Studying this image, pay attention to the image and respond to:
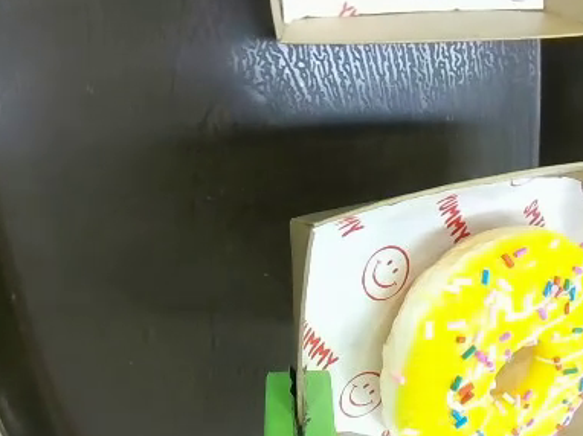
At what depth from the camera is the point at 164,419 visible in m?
0.259

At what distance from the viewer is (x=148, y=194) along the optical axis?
22.3cm

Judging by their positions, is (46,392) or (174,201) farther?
(46,392)

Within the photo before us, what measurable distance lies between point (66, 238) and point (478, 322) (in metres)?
0.170

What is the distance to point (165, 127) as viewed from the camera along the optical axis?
8.46 inches

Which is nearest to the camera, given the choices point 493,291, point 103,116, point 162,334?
point 493,291

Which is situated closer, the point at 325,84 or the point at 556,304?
the point at 556,304

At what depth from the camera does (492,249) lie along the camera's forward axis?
145mm

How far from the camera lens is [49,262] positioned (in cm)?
22.7

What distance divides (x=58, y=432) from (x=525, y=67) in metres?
0.289

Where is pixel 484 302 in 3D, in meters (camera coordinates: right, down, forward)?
(0.053, 0.023, 0.145)

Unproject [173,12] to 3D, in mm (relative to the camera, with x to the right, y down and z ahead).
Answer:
(-47, -79, 201)

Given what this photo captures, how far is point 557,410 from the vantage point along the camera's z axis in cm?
16.7

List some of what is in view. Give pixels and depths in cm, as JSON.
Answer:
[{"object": "yellow donut", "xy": [501, 349], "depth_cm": 15.1}]

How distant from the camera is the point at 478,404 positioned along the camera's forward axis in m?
0.155

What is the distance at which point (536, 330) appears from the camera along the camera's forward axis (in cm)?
15.4

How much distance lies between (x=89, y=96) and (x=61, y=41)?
0.025 metres

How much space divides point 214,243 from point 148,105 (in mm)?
64
